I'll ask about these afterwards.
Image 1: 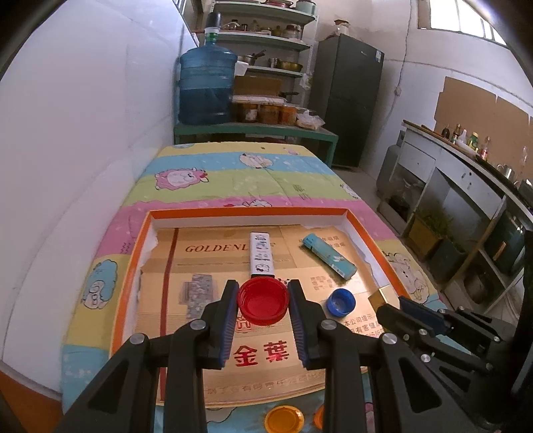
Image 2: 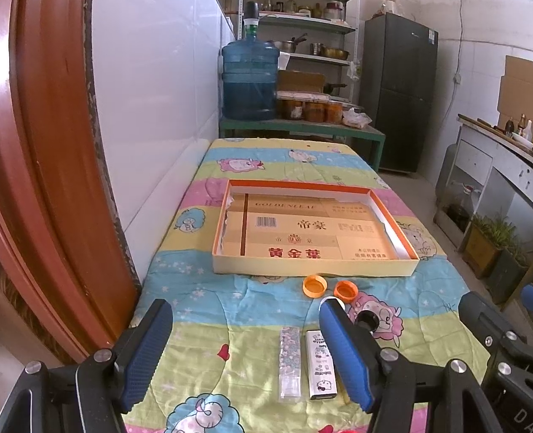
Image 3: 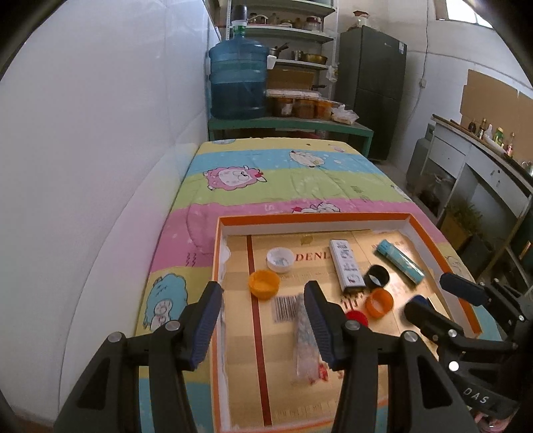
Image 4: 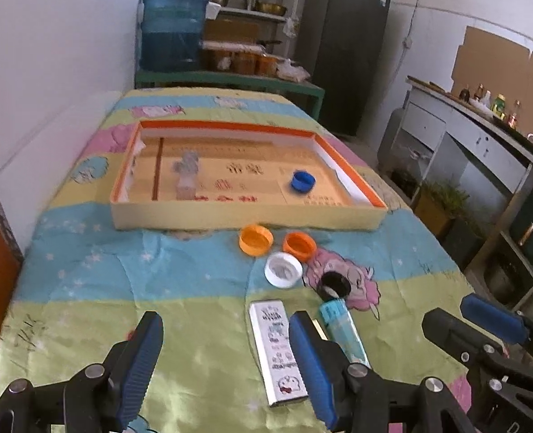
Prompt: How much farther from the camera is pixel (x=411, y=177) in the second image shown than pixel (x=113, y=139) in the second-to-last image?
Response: 2.065 meters.

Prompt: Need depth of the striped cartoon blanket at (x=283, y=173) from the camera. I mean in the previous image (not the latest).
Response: 0.413 meters.

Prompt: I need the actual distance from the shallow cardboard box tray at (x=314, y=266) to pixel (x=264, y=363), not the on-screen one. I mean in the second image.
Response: 0.143 meters.

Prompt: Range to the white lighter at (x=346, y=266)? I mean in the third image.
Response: 0.213 meters.

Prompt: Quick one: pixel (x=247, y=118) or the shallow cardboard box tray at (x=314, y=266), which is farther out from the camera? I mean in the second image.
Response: Pixel (x=247, y=118).

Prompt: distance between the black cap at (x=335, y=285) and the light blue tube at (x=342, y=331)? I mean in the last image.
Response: 0.046 meters.

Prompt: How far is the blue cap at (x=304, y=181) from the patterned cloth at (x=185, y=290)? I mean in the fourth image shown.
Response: 0.221 meters.

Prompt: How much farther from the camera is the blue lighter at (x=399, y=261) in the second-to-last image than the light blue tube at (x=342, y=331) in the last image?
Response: 0.034 meters.

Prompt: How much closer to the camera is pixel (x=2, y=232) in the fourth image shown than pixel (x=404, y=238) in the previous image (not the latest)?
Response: 0.119 meters.

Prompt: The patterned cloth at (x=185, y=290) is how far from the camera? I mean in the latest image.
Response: 0.198 meters.

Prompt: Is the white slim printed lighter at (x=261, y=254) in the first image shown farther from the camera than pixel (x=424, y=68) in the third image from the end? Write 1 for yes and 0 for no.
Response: 0

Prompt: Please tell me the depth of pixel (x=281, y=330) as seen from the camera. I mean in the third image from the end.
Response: 0.264 meters.

